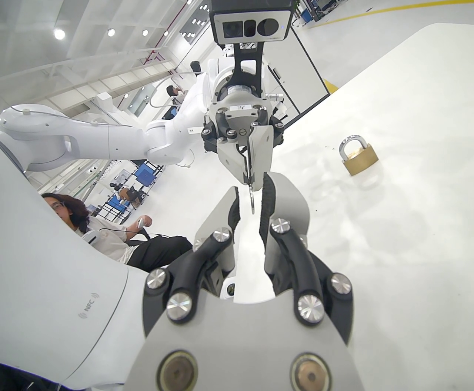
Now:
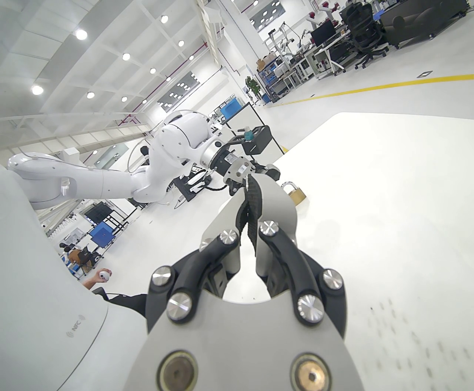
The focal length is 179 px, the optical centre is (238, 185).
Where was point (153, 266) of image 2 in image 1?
[189, 207]
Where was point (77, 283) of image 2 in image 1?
[93, 251]
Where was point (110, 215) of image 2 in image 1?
[147, 160]
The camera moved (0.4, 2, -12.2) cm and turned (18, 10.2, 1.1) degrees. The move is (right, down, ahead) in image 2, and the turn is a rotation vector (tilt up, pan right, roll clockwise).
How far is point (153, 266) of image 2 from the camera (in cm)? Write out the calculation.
In image 1: (189, 207)
Lens distortion: small
With the camera's turn undone = (189, 207) rotated by (-18, -10.2, -1.1) degrees = (146, 274)
Disparity in y = 274 - 266 = 8 px, too small to triangulate
Estimated depth ≈ 265.3 cm
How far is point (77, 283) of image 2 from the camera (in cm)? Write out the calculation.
In image 1: (93, 251)
Lens distortion: too large to triangulate
Estimated depth ≈ 34.7 cm
